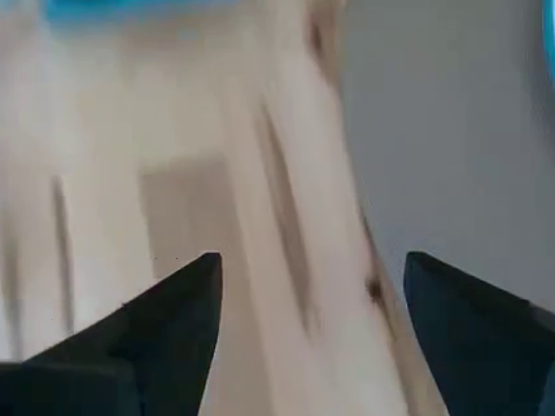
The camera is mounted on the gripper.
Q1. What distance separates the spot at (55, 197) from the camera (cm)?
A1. 21.5 cm.

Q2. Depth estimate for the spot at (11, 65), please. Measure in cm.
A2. 22.5 cm.

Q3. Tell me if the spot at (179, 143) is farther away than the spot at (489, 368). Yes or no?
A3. Yes.

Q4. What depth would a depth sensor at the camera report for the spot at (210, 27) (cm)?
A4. 18.8 cm.

